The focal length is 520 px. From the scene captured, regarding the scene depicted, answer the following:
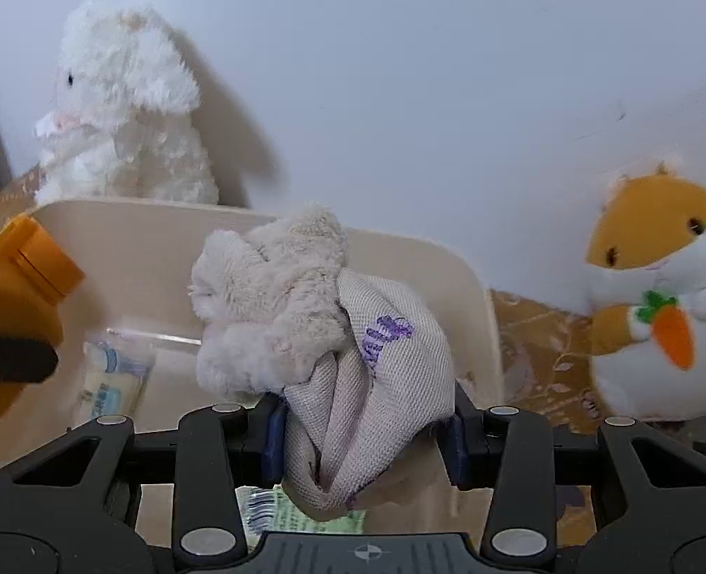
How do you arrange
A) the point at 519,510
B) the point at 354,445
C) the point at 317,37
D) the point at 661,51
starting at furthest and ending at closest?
the point at 317,37, the point at 661,51, the point at 354,445, the point at 519,510

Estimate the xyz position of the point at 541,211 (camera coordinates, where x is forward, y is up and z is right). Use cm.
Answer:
(38.5, 5.8, 14.6)

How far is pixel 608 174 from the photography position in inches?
13.54

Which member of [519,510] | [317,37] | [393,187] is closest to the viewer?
[519,510]

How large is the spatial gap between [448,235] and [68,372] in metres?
0.317

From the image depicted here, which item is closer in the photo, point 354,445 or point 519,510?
point 519,510

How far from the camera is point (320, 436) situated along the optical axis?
4.40 inches

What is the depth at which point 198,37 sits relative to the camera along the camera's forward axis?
389 millimetres

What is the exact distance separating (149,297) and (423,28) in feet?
0.871

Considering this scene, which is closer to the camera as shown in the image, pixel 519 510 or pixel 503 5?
pixel 519 510

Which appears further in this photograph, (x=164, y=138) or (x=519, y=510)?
(x=164, y=138)

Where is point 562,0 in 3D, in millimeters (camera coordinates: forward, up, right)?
(279, 181, 133)

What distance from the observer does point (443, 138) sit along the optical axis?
376 millimetres

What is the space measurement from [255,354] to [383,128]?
30.6 centimetres

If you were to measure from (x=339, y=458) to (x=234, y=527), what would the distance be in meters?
0.051

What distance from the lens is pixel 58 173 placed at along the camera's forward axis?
1.212ft

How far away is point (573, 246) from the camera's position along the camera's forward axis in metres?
0.393

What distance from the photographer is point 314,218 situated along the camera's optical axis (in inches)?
5.55

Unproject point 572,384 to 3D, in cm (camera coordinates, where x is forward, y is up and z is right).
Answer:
(37.6, -7.7, 16.9)

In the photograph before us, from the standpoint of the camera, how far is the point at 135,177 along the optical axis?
37.5 cm

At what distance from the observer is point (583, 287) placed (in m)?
0.413

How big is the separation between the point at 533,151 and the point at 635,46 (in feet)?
0.358

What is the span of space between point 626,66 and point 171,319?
14.04 inches
